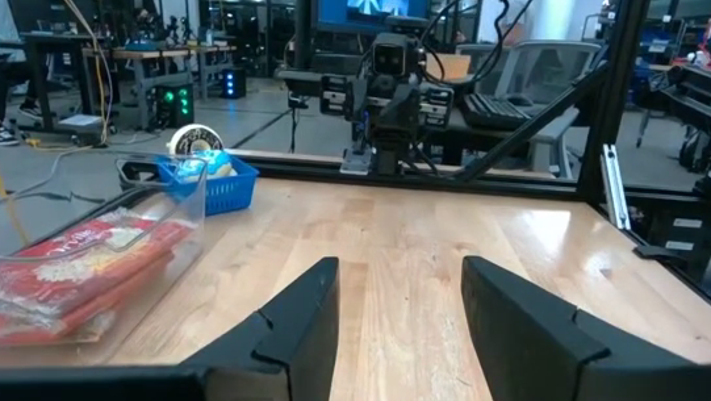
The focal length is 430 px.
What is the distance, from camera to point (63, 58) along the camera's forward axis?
3998 millimetres

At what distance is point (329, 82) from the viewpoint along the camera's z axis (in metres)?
0.60

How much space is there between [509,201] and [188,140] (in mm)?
528

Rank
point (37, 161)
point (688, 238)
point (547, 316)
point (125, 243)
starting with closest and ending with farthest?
point (547, 316) < point (125, 243) < point (688, 238) < point (37, 161)

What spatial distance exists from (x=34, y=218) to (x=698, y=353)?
2.92 m

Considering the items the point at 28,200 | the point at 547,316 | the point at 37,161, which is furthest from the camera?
the point at 37,161

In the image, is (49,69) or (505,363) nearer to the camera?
(505,363)

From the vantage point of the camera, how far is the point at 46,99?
12.254 ft

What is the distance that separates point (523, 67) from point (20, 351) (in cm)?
172.5

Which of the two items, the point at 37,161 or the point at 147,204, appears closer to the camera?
the point at 147,204

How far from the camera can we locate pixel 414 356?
35.1cm

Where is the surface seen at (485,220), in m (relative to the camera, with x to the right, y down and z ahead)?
(0.194, 0.029, 0.634)

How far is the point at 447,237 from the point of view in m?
0.57

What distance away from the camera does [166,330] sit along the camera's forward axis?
36.5 centimetres

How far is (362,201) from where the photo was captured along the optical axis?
678 mm

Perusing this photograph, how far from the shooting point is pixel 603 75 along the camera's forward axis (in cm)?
66.1

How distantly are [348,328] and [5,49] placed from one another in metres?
4.83

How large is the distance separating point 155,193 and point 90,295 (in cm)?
32.7

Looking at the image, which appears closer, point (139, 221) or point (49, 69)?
point (139, 221)

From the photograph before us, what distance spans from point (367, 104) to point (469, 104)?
50.3cm

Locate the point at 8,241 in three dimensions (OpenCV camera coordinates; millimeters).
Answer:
(-1732, 203, 2122)

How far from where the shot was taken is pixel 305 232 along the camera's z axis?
562 millimetres

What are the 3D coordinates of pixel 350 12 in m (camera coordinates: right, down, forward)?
(-0.014, -0.515, 1.158)
